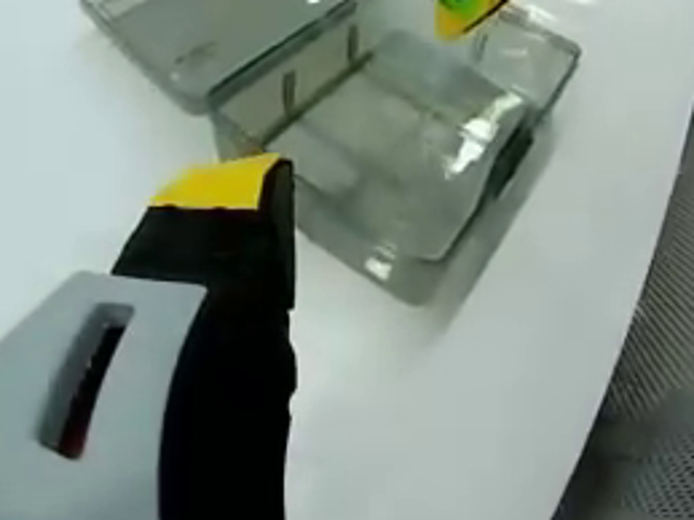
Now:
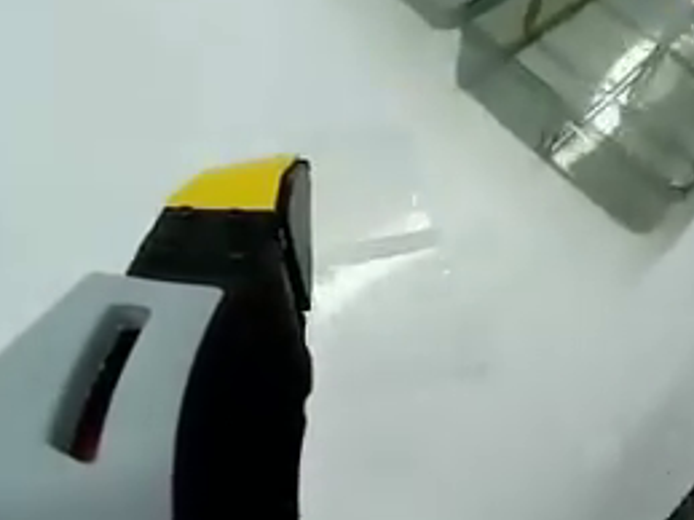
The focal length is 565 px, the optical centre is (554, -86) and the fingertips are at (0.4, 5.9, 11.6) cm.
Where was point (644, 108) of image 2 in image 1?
[411, 178]
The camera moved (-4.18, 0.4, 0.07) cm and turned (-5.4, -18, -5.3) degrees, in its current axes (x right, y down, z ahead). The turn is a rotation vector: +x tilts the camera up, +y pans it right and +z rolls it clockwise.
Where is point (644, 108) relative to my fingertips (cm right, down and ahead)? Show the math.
Match in image 1: (411, 178)
Lens distortion: too large to triangulate
Estimated depth ≈ 25.7 cm
Right of the camera ≈ 4.3 cm
Down from the camera ≈ 9.3 cm
From the fingertips = (right, down, depth) - fingertips = (4.3, 9.3, 25.7) - (0.4, 5.9, 11.6) = (3.9, 3.4, 14.1) cm
Between the fingers? no
